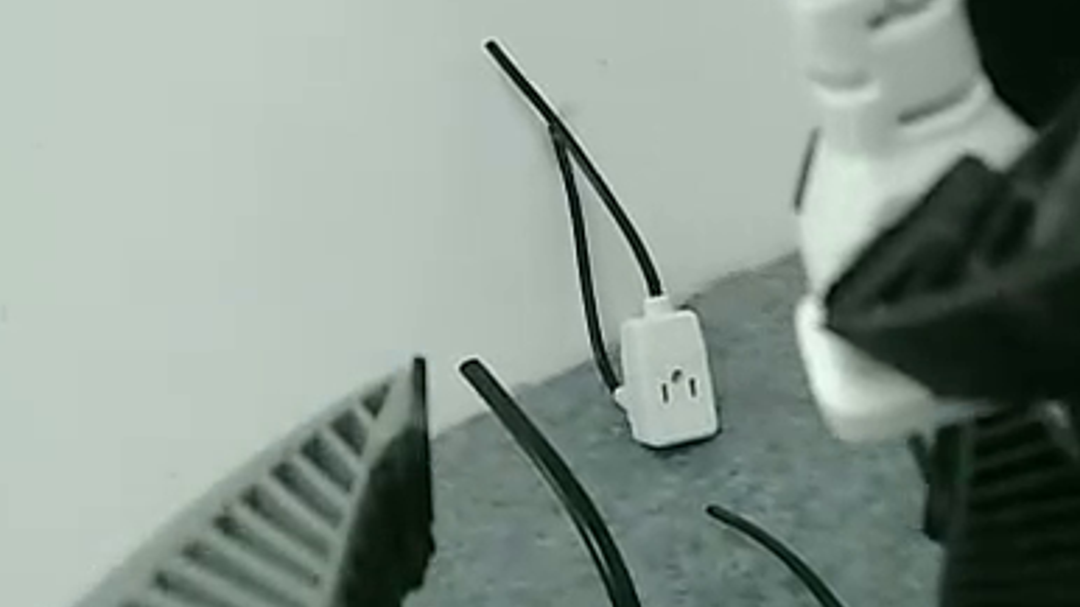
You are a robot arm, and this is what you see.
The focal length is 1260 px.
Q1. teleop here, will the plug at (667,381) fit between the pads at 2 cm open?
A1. No.

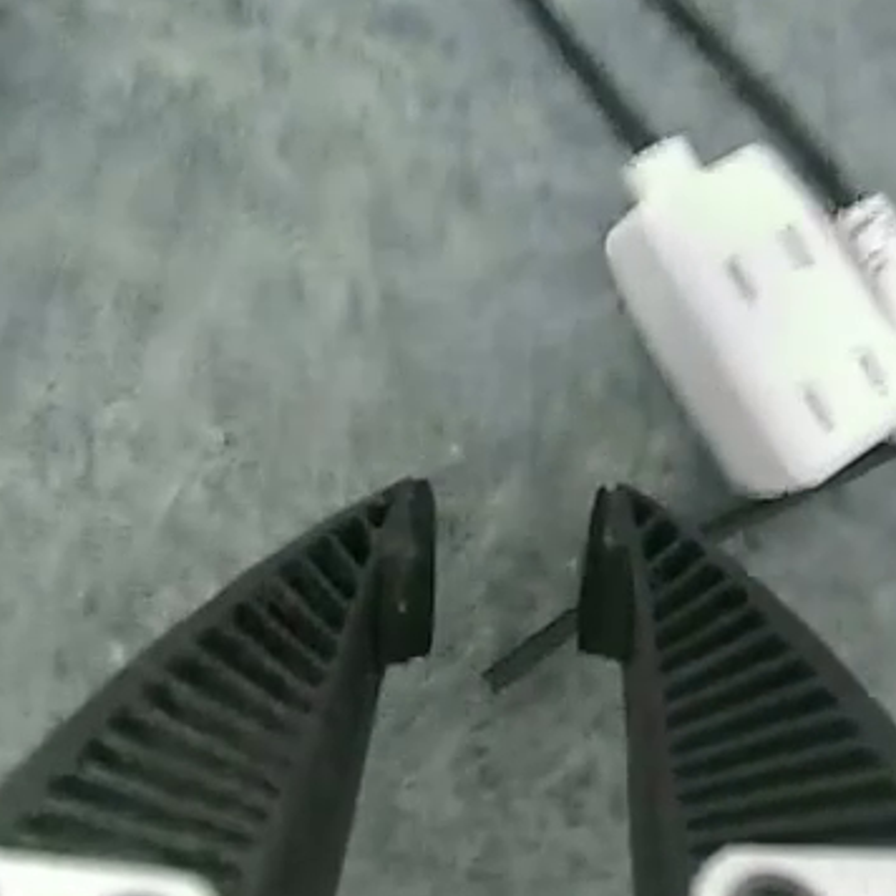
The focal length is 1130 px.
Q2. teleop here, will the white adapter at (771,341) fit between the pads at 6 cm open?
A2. Yes.

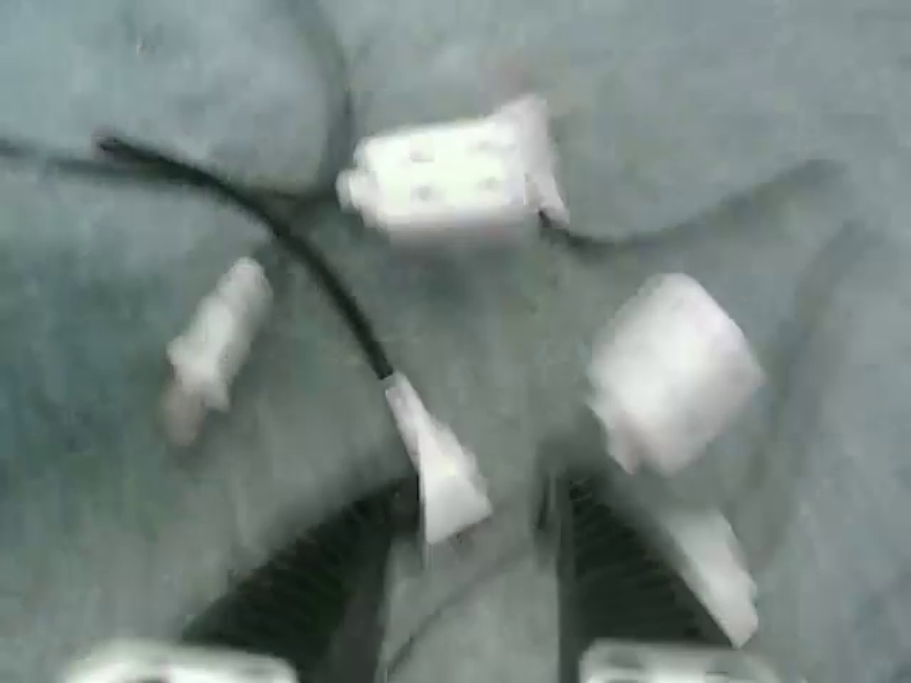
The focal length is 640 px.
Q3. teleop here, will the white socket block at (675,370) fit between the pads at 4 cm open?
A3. No.

